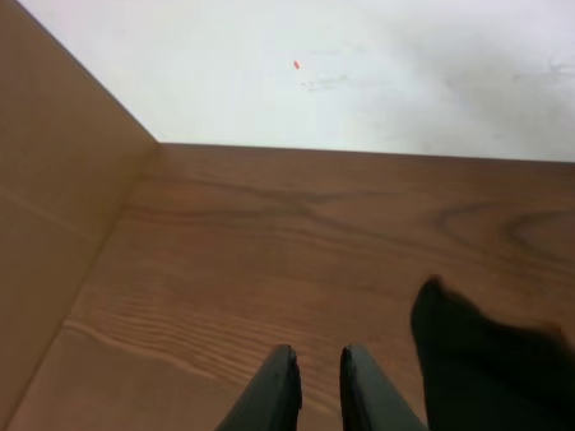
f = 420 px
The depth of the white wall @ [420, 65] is 0.439 meters.
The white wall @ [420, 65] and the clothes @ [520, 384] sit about 0.348 meters from each other.
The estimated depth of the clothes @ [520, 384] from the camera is 0.397 meters.
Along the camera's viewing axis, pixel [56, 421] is 0.579 meters out.
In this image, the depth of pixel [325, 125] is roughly 0.587 meters.
